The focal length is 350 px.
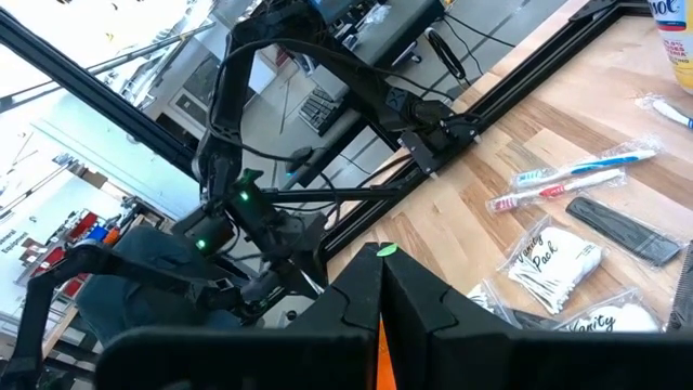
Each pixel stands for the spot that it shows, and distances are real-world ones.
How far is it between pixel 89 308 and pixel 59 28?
3195 millimetres

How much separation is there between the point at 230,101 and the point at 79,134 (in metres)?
3.937

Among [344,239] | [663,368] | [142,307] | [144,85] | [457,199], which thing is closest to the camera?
[663,368]

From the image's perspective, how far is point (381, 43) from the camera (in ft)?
3.434

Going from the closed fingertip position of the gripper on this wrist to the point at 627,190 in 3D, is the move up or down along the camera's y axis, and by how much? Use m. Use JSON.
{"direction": "up", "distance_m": 0.026}

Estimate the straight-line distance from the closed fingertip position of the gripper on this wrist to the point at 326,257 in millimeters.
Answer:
691

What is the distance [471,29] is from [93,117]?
3.776 m

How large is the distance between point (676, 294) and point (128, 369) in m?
0.442

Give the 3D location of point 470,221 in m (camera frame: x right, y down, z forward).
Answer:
(0.198, 0.040, 0.562)

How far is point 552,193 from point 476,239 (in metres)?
0.121

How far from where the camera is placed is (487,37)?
2.817 meters

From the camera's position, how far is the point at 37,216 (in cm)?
427.8

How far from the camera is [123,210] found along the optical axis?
13.799 ft

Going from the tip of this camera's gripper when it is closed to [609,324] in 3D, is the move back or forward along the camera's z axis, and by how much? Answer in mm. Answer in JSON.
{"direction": "forward", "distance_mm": 216}

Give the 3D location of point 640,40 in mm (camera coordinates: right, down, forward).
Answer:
(452, -240, 536)

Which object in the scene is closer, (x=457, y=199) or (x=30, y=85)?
(x=457, y=199)

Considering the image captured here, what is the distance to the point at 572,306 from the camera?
1.246 ft

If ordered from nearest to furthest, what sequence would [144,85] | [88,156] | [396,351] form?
1. [396,351]
2. [88,156]
3. [144,85]

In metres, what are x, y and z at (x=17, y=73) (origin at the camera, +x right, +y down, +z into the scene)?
(-2.897, -1.088, 3.077)

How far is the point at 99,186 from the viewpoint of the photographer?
14.563ft

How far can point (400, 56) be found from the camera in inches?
41.23

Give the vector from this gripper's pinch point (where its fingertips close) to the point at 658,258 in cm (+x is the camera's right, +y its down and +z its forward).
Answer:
(30.2, 4.3, 24.0)

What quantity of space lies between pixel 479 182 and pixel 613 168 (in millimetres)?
196

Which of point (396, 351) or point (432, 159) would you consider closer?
point (396, 351)

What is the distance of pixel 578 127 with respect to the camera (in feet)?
1.706

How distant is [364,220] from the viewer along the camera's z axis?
29.79 inches

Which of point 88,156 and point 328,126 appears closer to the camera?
point 328,126
